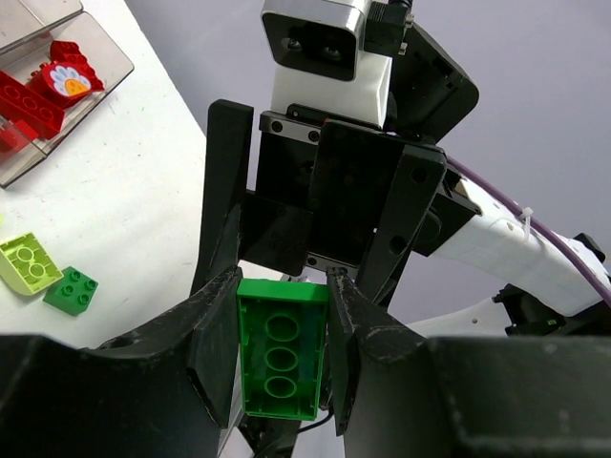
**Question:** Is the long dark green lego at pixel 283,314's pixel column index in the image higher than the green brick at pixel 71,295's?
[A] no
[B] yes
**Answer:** [B]

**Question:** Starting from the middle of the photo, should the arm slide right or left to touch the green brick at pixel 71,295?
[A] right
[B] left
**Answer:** [B]

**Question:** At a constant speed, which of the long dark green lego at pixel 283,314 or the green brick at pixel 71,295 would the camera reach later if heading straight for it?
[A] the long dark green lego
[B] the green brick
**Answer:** [B]

